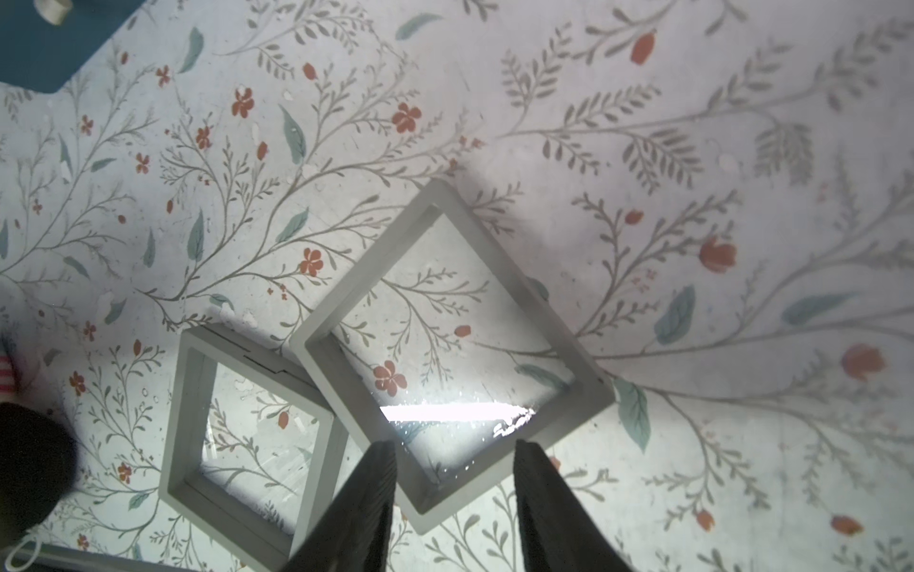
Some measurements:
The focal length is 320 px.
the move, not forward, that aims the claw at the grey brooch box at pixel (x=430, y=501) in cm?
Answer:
1.2 cm to the left; 7.1 cm down
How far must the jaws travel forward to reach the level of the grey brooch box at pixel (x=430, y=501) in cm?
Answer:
Around 3.1 cm
